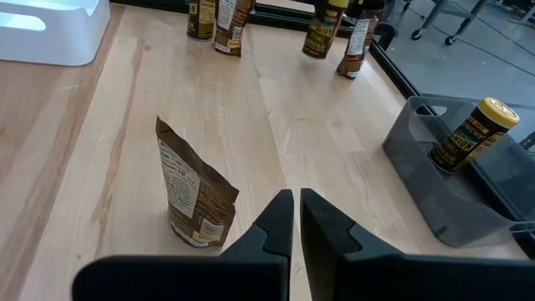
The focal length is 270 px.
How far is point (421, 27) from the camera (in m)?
3.373
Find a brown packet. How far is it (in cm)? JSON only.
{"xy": [201, 193], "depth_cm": 19.6}
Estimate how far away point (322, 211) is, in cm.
8.2
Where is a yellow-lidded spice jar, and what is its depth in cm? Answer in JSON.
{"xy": [493, 119], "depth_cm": 34.1}
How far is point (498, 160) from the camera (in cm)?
37.5
